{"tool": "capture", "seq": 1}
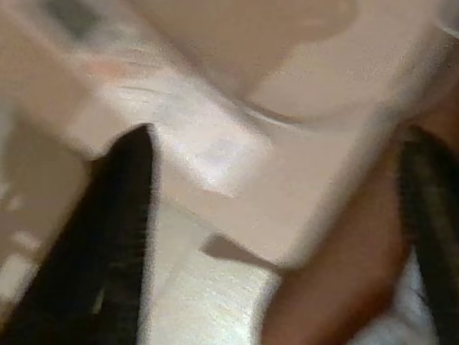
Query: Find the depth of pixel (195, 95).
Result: That's 0.418 m.
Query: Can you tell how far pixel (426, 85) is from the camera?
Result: 0.419 m, roughly.
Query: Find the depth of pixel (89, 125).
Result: It's about 0.429 m away.
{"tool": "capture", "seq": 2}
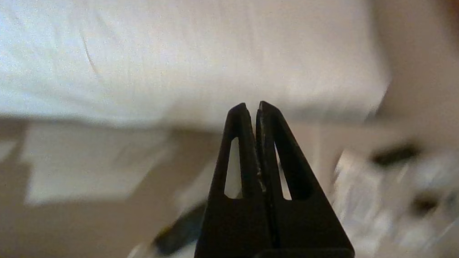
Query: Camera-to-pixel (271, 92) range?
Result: I'd say 0.618 m.
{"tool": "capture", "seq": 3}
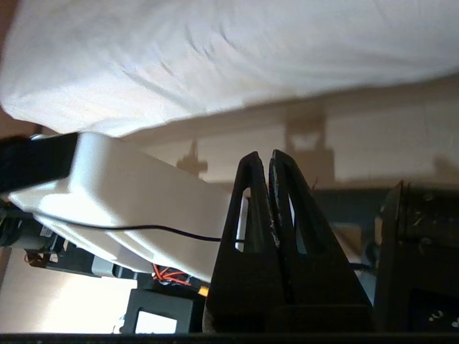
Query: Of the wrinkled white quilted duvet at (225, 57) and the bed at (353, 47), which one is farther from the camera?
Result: The wrinkled white quilted duvet, I'd say.
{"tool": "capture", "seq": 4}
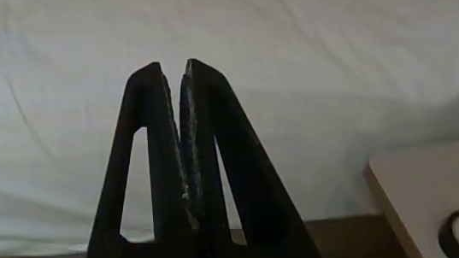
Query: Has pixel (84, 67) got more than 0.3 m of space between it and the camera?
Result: Yes
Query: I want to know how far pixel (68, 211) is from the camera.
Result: Estimated at 0.582 m.
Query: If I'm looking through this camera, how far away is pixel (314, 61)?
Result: 0.589 m, roughly.
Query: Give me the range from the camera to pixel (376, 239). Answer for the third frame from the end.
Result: Looks like 0.623 m.
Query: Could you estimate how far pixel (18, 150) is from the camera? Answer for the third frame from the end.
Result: Maybe 0.896 m.
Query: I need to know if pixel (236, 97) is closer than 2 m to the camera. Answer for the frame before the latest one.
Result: Yes
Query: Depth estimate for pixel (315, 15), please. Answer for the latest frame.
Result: Estimated at 0.621 m.
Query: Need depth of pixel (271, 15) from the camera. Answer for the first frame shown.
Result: Looks like 0.412 m.
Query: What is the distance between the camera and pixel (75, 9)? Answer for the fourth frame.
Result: Estimated at 0.564 m.
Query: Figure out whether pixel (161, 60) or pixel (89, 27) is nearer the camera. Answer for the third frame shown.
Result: Pixel (161, 60) is the nearer one.
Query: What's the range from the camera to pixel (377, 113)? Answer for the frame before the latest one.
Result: Pixel (377, 113) sits about 0.965 m away.
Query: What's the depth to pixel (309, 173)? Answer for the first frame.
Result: It's 0.422 m away.
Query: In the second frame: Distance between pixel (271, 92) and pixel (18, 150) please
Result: Just about 0.804 m.
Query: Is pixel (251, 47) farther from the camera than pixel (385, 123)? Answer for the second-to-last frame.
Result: No
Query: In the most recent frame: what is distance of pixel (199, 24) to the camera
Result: Approximately 0.580 m.
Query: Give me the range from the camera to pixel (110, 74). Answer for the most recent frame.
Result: It's about 0.531 m away.
